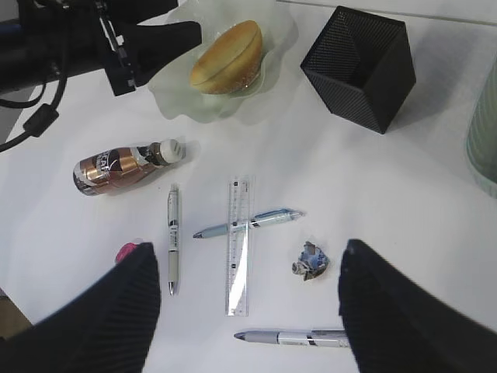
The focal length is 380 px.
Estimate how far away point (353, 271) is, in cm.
10.5
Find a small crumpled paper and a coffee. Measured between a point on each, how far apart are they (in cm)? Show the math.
Small crumpled paper: at (312, 259), depth ~ 41.1 cm
Coffee: at (123, 168), depth ~ 55.2 cm
Offset in the image plane ~ 26.8 cm
Depth offset = 55.2 - 41.1 = 14.1 cm
Total distance = sqrt(offset in the image plane**2 + depth offset**2) = sqrt(26.8**2 + 14.1**2) = 30.3 cm
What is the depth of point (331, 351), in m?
0.385
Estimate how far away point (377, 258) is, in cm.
10.4
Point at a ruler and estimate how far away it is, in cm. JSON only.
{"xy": [239, 247], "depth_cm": 46.5}
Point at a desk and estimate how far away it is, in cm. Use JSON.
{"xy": [435, 217], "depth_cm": 37.7}
